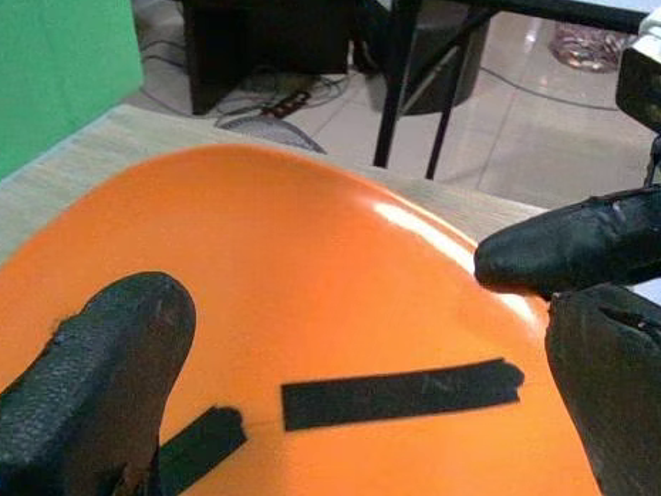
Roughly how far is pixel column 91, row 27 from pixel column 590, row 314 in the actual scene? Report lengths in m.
Roughly 0.363 m in a straight line.

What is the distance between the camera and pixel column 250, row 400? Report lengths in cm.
The depth is 21.1 cm.

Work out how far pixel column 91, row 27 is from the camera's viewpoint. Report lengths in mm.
Its depth is about 362 mm.

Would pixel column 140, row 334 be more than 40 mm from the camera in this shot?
Yes.

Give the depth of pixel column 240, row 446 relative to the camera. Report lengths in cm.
About 19.7 cm.

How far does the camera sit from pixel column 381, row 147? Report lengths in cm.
Estimated at 91.4 cm.

